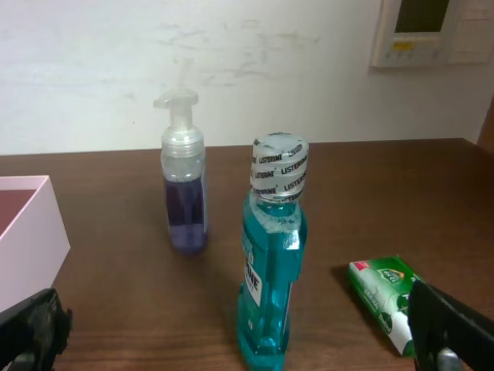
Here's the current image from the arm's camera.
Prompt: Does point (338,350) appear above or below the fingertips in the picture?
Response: In the picture, point (338,350) is below the fingertips.

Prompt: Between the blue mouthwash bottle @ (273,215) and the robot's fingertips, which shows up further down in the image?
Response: In the image, the robot's fingertips appear further down.

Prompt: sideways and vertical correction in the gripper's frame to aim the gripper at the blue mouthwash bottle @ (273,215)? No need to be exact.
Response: You'd move 29 millimetres to the right and 24 millimetres down.

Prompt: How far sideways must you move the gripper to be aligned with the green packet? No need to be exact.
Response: It's 142 millimetres to the right.

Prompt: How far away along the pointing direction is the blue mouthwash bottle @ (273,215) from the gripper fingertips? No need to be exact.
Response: Estimated 94 millimetres.

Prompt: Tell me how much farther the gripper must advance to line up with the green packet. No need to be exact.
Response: Still 162 millimetres.

